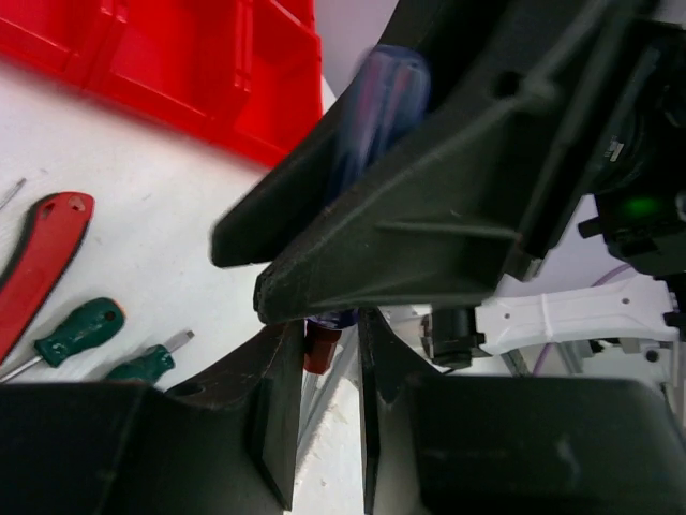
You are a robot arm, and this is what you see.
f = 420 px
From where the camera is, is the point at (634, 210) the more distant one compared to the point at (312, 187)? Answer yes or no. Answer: Yes.
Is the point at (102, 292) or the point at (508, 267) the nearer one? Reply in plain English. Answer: Going with the point at (508, 267).
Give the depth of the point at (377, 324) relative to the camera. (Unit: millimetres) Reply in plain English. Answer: Depth: 115 mm.
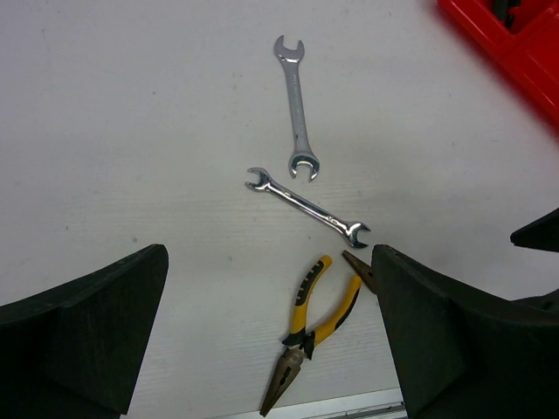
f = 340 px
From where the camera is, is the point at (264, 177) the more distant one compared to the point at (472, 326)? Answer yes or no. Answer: Yes.
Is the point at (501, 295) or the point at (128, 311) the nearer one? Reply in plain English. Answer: Going with the point at (128, 311).
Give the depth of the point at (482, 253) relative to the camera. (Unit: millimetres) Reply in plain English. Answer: Depth: 396 mm.
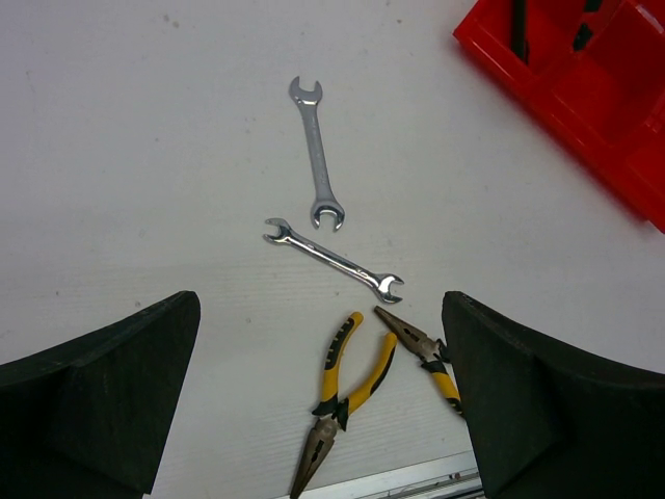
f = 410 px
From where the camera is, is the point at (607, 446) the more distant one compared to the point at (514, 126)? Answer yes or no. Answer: No.
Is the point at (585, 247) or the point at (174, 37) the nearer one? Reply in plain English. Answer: Going with the point at (174, 37).
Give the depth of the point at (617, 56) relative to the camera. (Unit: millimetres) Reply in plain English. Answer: Depth: 531 mm.
